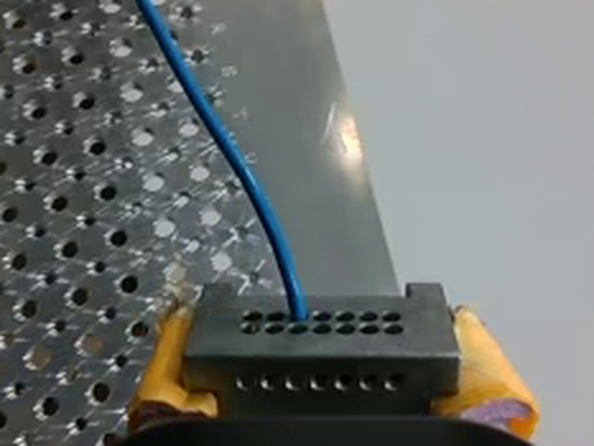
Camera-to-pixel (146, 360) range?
12 in
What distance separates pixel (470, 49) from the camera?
14 in
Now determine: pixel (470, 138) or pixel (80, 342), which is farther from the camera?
pixel (470, 138)
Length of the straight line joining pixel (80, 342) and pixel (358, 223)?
5 in
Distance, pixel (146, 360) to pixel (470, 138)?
7 in
